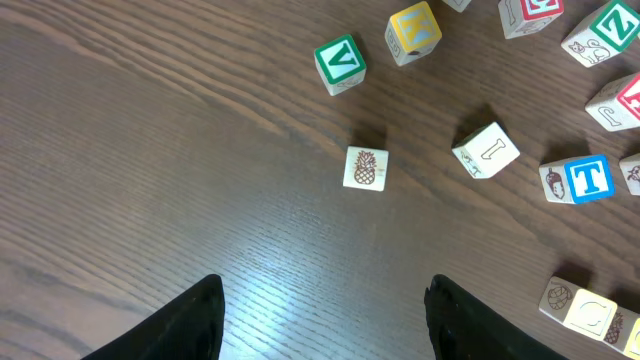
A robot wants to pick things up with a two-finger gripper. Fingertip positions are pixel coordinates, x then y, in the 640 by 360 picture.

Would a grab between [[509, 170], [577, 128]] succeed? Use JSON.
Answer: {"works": false, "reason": "slips"}

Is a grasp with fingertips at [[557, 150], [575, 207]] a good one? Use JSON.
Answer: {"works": true}

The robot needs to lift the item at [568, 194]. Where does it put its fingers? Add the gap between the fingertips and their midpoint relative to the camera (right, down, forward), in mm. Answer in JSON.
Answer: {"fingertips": [[518, 190], [615, 170]], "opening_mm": 76, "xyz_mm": [192, 0, 253]}

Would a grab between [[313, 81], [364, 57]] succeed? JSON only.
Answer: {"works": true}

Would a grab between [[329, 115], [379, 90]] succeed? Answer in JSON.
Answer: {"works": false, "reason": "slips"}

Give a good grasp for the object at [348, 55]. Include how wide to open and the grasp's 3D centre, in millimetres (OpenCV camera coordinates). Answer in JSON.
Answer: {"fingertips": [[309, 85], [369, 56]], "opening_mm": 53, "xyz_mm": [14, -89, 262]}

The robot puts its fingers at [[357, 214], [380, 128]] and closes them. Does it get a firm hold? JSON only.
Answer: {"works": true}

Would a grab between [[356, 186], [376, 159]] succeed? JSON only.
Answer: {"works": false, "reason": "too_narrow"}

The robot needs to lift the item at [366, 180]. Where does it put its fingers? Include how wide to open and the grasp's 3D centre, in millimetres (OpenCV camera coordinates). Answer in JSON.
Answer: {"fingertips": [[331, 165], [395, 174]], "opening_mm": 52, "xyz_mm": [33, -9, 260]}

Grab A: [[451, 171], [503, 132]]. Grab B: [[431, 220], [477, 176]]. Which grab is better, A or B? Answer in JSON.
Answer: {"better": "A", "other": "finger_hits_object"}

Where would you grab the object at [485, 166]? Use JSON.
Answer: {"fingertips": [[456, 111], [514, 181]]}

